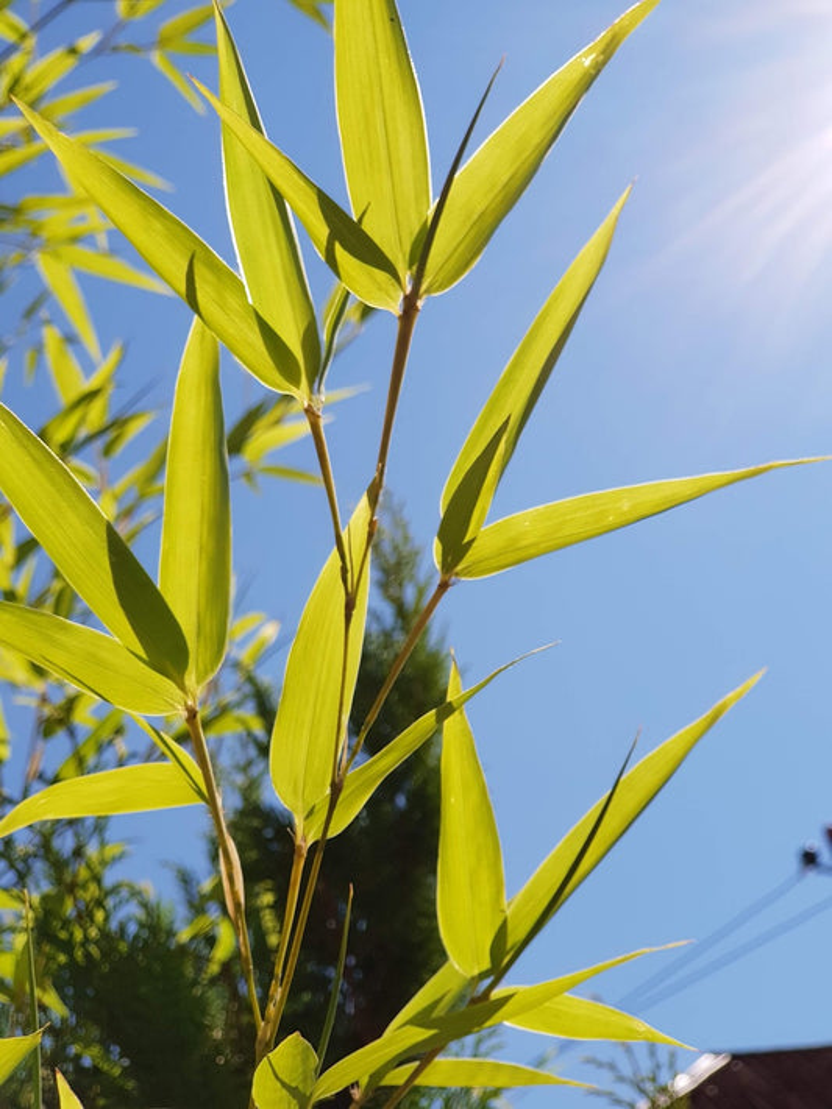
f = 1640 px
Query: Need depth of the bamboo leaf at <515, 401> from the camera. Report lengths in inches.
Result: 13 in
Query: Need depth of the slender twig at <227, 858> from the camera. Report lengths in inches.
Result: 13 in
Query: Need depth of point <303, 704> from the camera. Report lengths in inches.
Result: 14 in
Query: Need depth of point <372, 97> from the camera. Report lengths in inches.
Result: 12 in
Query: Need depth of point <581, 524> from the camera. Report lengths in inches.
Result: 13 in
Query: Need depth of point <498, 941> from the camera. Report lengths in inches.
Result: 14 in
